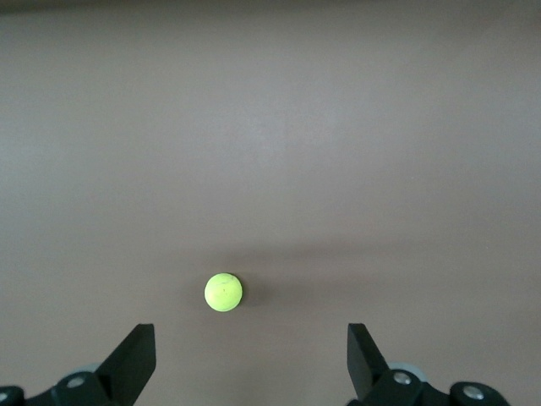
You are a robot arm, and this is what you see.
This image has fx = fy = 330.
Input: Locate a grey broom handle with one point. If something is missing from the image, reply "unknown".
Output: unknown
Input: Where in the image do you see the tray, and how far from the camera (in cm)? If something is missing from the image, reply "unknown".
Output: unknown
Input: Give the pixel coordinates of a ball. If something is missing from the image, reply "unknown".
Output: (223, 293)
